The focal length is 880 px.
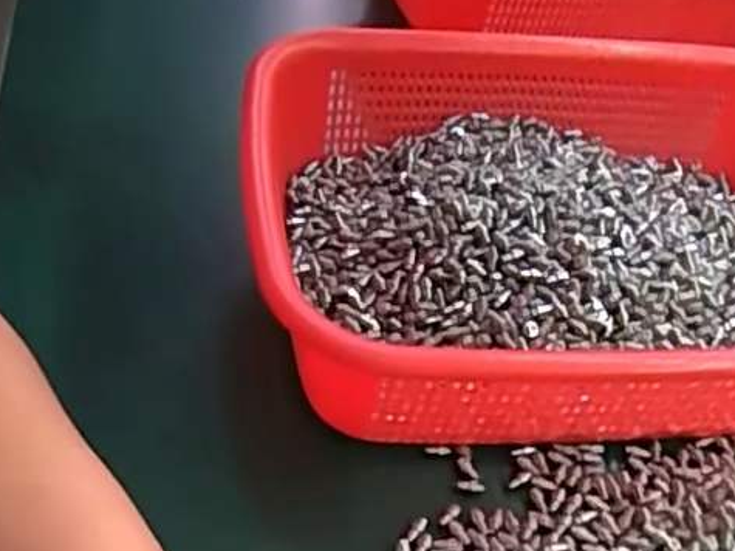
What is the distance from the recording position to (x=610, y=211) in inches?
15.49

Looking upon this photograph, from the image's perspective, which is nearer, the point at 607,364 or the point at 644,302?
the point at 607,364

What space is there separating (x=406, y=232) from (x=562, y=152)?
99mm

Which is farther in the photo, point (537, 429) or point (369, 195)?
point (369, 195)

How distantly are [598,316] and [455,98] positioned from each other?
14.1 cm

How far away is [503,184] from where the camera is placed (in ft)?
1.248

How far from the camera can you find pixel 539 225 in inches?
14.45

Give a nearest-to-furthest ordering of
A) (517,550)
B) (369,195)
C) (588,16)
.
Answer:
1. (517,550)
2. (369,195)
3. (588,16)

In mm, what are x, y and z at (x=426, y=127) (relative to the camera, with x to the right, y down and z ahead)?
(30, -74, 441)

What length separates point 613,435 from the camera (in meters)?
0.337

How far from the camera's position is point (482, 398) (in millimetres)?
304

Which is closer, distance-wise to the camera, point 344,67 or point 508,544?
point 508,544

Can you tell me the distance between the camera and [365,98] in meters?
0.427

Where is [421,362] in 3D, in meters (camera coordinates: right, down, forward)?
(0.017, 0.027, 0.271)

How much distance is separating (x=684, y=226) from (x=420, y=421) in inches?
7.40

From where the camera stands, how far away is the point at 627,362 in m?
0.284

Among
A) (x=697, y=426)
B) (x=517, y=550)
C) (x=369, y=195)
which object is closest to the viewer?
(x=517, y=550)

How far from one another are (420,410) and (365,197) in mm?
133

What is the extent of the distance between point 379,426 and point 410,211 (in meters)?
0.107

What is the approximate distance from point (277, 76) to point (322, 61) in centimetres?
2.8

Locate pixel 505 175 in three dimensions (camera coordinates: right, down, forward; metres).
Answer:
(0.060, -0.044, 0.385)

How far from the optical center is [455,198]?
38.0 cm

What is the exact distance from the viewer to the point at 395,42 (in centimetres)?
41.6
